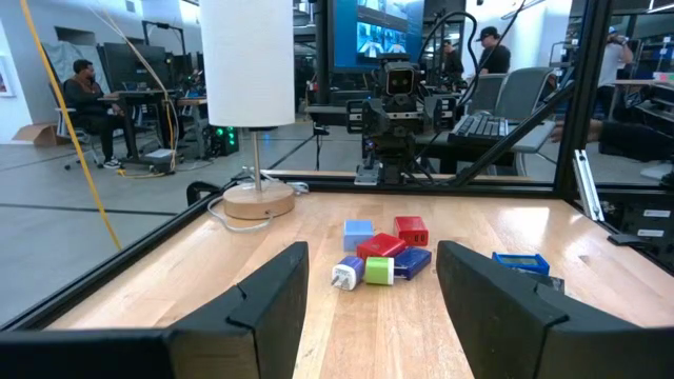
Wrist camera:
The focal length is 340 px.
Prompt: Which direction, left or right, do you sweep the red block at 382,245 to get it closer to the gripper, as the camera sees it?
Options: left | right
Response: left

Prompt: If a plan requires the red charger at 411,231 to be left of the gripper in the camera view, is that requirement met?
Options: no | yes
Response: no

